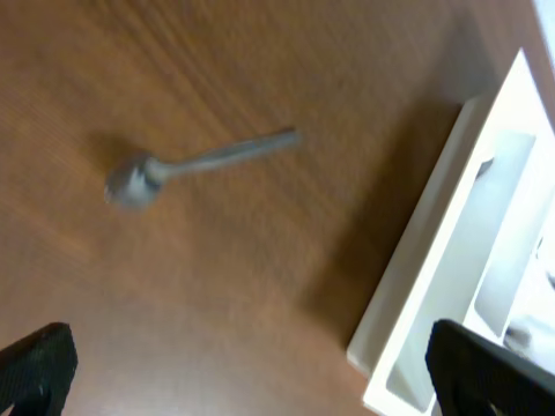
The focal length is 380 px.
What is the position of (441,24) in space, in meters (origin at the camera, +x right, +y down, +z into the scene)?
(0.151, -0.170, 0.356)

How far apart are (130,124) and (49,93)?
40mm

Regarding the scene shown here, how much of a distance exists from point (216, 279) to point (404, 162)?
20.2 centimetres

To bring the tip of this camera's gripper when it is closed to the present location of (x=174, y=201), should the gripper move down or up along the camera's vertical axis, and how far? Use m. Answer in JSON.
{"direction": "up", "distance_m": 0.038}

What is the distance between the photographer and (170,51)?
204mm

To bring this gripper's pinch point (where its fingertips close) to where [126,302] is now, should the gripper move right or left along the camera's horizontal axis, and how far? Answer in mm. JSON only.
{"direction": "left", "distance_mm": 76}

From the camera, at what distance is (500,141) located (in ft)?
1.306

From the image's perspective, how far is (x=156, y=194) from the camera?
20.4cm

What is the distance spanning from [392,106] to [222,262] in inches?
7.81

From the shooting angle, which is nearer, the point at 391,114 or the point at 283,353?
the point at 283,353

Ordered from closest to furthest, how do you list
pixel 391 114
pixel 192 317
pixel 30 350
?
pixel 30 350 < pixel 192 317 < pixel 391 114

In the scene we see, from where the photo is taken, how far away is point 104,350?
0.640 feet

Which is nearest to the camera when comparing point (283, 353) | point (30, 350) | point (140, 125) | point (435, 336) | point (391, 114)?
point (30, 350)

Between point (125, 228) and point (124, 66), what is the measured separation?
0.279 ft

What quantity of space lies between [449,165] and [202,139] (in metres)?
0.229

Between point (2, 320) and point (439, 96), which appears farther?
point (439, 96)

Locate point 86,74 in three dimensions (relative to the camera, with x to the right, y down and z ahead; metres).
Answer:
(-0.095, -0.066, 0.179)

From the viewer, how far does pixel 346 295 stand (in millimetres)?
308

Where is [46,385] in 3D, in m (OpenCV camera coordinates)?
(-0.052, 0.040, 0.080)

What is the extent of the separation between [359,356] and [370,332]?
0.069ft

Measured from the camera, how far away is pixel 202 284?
22.8 centimetres

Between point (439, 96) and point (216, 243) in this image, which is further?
point (439, 96)

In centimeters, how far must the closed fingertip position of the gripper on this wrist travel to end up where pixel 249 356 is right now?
17.4

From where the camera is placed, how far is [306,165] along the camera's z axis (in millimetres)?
271

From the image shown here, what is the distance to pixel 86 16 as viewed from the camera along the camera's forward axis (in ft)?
0.580

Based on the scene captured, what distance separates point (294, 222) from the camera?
0.880 ft

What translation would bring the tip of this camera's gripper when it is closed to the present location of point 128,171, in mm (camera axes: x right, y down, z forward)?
(-70, -53, 96)
